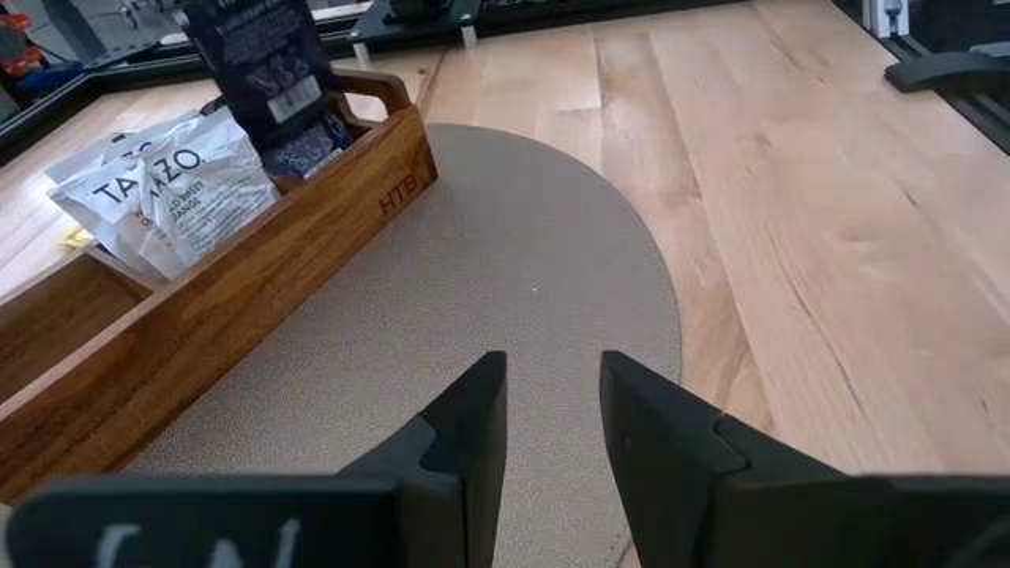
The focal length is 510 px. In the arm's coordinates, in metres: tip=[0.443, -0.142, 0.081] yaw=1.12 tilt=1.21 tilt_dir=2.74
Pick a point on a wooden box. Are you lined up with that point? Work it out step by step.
Wooden box: pixel (120, 346)
Where the gripper would land, going straight down: (572, 537)
Error right in the picture: about -0.163 m
Error up in the picture: about 0.060 m
Picture right, in the arm's axes = (cos(yaw), sin(yaw)) = (cos(1.12), sin(1.12)) = (0.436, 0.900)
Picture up, in the arm's axes = (-sin(yaw), cos(yaw)) = (-0.900, 0.436)
Move = error right * picture right + error up * picture up = -0.163 * (0.436, 0.900) + 0.060 * (-0.900, 0.436) = (-0.125, -0.121) m
New position = tip + move = (0.443, -0.142) + (-0.125, -0.121) = (0.318, -0.263) m
Distance to move = sqrt((-0.125)^2 + (-0.121)^2) = 0.174 m
Lined up (within 0.02 m)? 0.174 >= 0.02, so no
